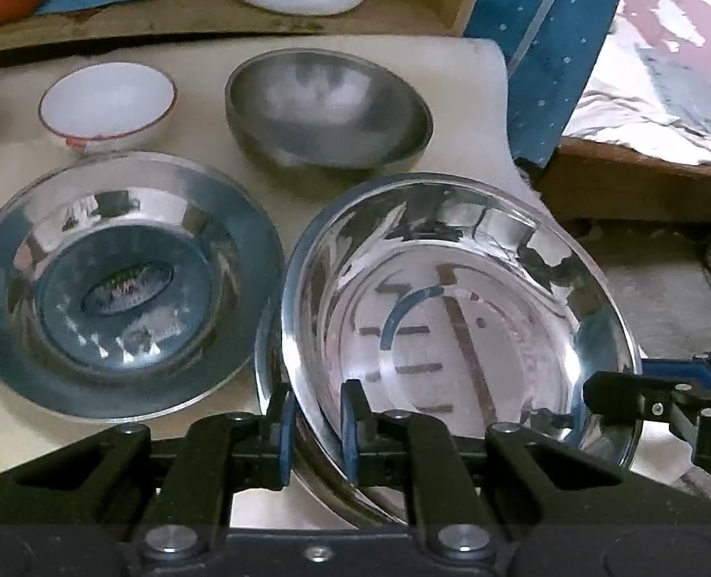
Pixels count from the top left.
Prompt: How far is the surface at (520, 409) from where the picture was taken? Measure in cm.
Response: 20.2 centimeters.

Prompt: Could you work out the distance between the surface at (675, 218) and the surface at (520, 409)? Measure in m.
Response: 1.742 meters.

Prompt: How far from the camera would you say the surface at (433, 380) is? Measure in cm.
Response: 19.8 centimeters.

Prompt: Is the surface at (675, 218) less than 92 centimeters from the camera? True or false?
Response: False.

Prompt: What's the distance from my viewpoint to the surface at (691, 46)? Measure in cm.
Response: 200.9 centimeters.

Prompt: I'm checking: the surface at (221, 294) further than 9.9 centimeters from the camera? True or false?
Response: True.

